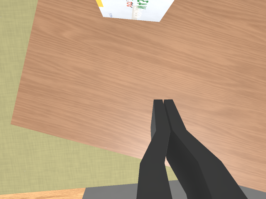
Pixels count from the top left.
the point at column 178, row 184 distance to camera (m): 0.781
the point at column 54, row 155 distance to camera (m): 0.255
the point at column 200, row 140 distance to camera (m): 0.256
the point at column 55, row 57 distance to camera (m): 0.236
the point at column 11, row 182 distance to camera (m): 0.258
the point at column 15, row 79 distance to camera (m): 0.240
